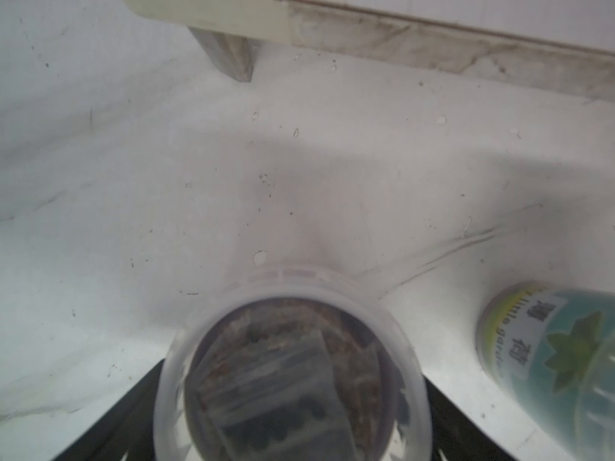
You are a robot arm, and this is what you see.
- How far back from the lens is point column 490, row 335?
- Approximately 124mm
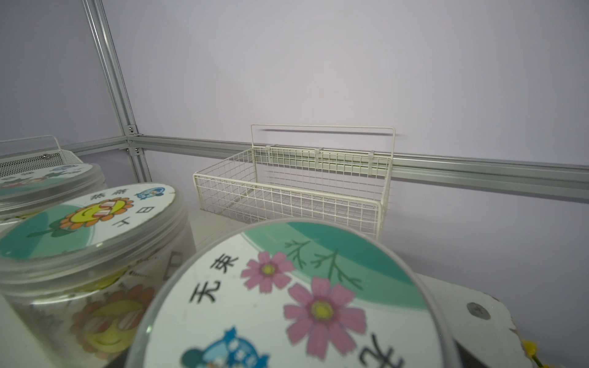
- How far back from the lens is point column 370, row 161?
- Approximately 330mm
